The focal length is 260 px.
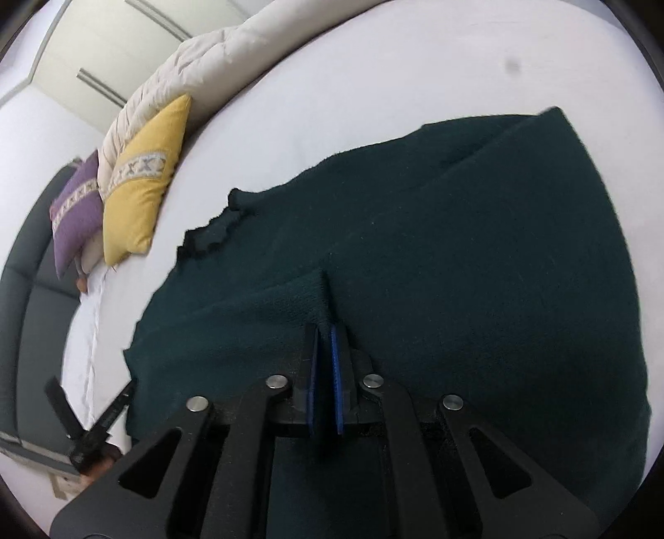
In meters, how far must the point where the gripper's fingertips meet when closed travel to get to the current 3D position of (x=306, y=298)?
0.024

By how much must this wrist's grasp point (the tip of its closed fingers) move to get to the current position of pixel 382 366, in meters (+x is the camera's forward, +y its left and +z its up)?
(-0.028, -0.023, -0.005)

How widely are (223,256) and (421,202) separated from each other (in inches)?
7.00

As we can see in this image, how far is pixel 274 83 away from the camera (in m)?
0.362

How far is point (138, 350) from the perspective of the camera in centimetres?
25.1

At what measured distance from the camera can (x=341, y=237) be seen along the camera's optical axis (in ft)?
0.494

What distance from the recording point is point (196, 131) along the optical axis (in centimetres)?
58.7

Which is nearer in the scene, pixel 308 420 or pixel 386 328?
pixel 308 420

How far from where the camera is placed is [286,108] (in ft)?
0.895

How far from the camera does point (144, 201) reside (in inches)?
16.80

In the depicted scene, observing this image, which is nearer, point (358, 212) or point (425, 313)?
point (425, 313)

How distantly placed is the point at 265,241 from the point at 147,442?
16.9 cm

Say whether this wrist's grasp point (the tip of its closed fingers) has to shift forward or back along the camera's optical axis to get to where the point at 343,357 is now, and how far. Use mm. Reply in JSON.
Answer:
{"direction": "back", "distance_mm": 38}

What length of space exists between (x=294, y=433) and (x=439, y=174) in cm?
14.2

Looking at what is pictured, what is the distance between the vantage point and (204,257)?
0.243 m

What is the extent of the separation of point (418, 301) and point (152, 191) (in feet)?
1.832

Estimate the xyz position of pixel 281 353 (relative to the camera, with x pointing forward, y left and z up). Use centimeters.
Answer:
(12.8, 2.3, -4.4)

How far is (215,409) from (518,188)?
0.158 metres

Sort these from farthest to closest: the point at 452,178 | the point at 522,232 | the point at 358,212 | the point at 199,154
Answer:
the point at 199,154
the point at 358,212
the point at 452,178
the point at 522,232

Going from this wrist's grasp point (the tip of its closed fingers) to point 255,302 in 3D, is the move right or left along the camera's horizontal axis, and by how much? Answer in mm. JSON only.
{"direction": "left", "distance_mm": 43}

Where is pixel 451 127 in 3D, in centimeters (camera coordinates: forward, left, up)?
(12.9, -7.9, 8.9)

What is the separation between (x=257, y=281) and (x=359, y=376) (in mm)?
116

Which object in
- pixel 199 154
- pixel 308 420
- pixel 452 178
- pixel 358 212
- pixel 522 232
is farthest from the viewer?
pixel 199 154

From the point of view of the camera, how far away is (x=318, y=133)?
203mm

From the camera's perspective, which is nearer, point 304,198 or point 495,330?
point 495,330

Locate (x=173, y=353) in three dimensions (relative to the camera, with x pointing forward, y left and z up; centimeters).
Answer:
(20.6, 14.6, -8.0)

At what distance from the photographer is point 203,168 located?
37.3cm
